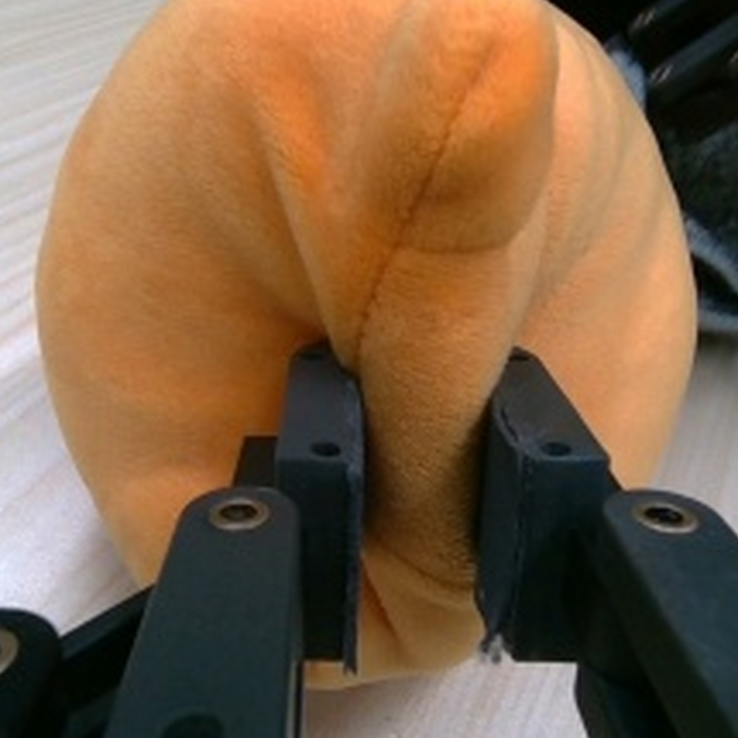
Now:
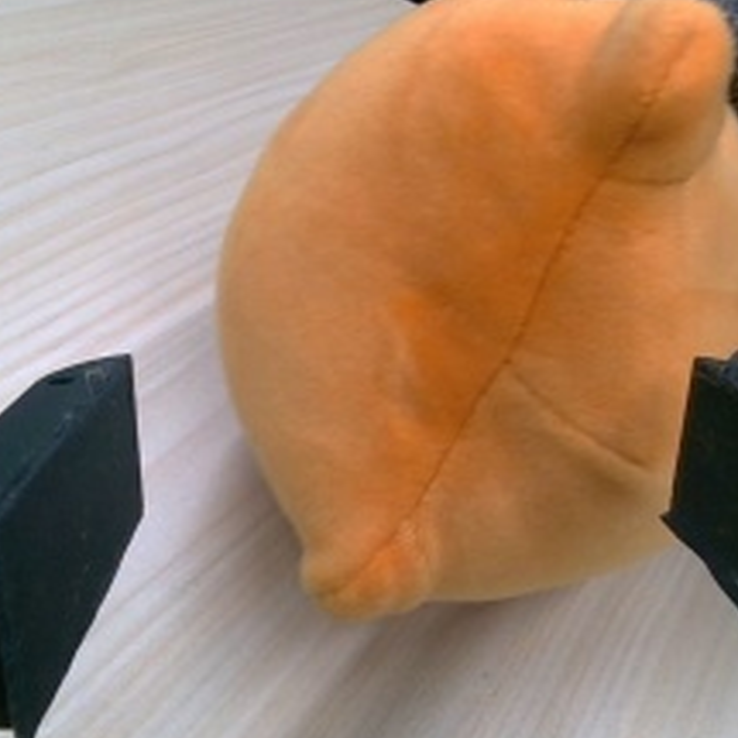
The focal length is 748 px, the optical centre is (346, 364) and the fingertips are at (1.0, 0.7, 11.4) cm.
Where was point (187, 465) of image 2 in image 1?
[28, 520]
